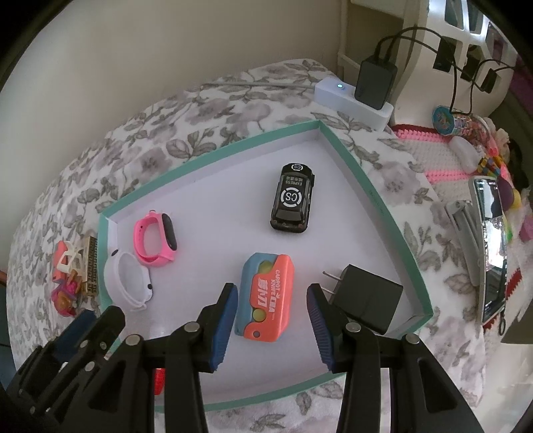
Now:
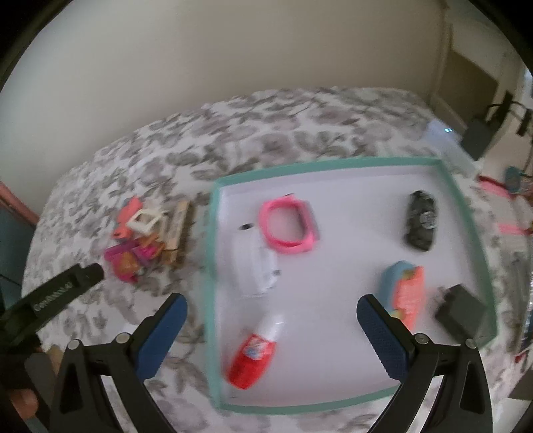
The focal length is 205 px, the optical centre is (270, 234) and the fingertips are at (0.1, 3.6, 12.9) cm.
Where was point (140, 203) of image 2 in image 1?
[65, 245]
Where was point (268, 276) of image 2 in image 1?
[145, 290]
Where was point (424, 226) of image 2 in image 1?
[286, 205]
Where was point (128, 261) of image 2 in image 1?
[62, 299]
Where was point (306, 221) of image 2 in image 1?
[161, 234]
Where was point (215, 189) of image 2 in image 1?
[102, 221]
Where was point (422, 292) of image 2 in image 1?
[287, 284]
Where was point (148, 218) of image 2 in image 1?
[69, 258]
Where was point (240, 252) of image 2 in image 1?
[107, 278]
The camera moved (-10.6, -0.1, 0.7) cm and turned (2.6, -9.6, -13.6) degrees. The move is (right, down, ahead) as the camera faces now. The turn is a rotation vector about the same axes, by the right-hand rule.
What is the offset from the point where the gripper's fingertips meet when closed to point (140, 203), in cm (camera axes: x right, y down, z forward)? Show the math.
In image 1: (65, 245)
Lens distortion: too large to triangulate
Estimated depth ≈ 26.5 cm
Right of the camera ≈ -19.8 cm
Down from the camera ≈ -4.9 cm
From the fingertips = (right, down, depth) − fingertips = (-19.8, -4.9, 26.5) − (0.1, 3.6, 12.9) = (-19.9, -8.5, 13.6) cm
If I closed now, would that point be between the fingertips? no
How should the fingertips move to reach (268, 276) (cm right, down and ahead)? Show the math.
In image 1: (145, 290)
Lens distortion: too large to triangulate
Estimated depth ≈ 18.2 cm
Right of the camera = (x − centre x) × depth ÷ focal length = (268 − 270) × 18.2 ÷ 205 = -0.2 cm
Down from the camera = (y − centre y) × depth ÷ focal length = (276 − 234) × 18.2 ÷ 205 = 3.7 cm
From the fingertips = (right, down, depth) − fingertips = (-0.2, 3.7, 18.2) − (0.1, 3.6, 12.9) = (-0.3, 0.1, 5.3) cm
If I closed now, would that point be between the fingertips? no
